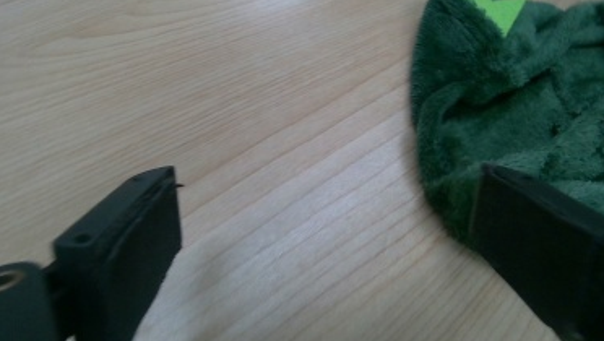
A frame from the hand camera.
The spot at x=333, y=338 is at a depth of 122 mm.
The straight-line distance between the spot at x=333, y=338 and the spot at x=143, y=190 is 83 mm.
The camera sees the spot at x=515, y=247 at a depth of 82 mm.
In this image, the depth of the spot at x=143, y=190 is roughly 78 mm.
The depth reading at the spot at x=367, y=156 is 153 mm.
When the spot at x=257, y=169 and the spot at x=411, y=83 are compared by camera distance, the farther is the spot at x=411, y=83.
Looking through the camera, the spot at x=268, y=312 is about 124 mm away.
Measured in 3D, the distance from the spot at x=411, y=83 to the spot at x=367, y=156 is 45 mm.
